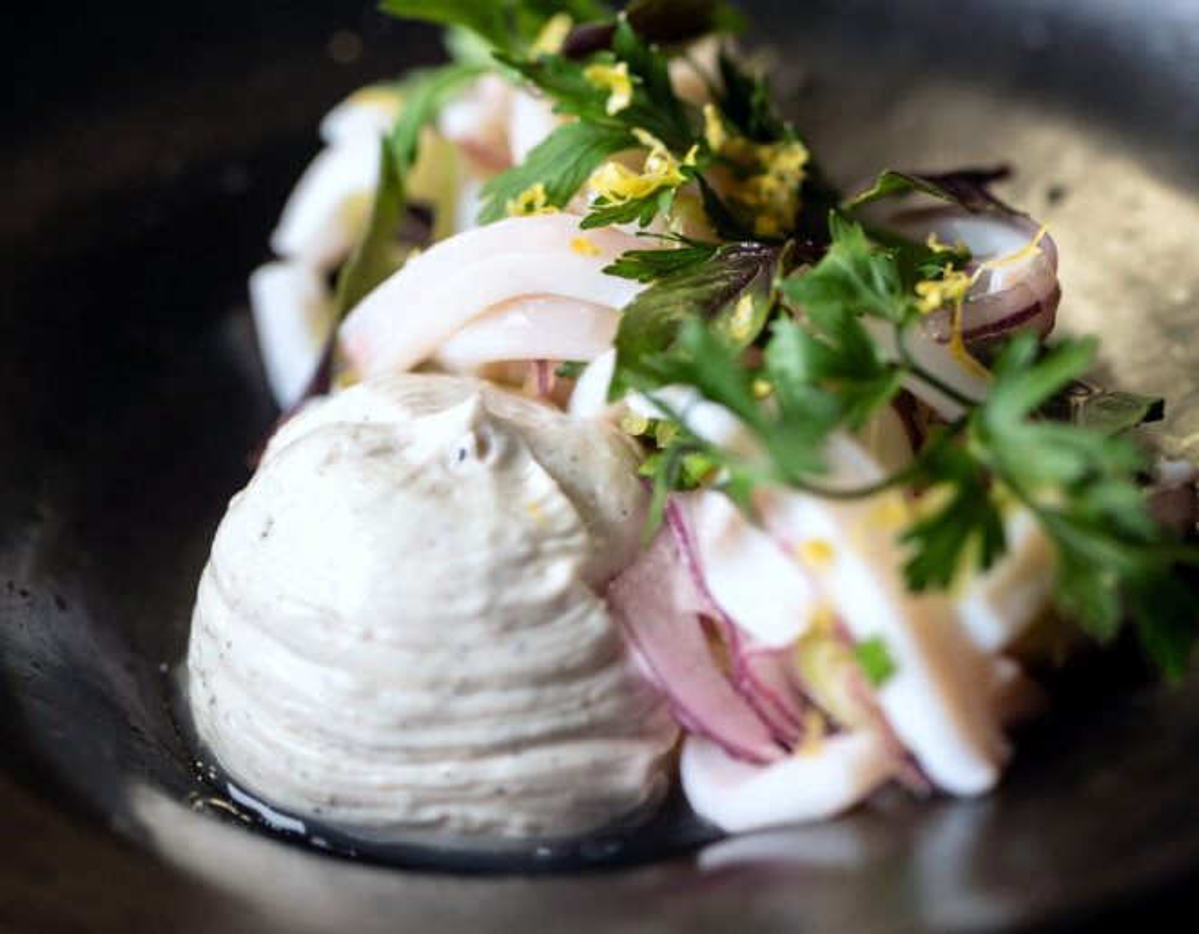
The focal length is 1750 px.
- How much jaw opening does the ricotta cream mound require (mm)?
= 53
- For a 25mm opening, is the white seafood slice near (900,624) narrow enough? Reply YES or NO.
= YES.
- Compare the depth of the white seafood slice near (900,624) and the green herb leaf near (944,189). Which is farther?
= green herb leaf
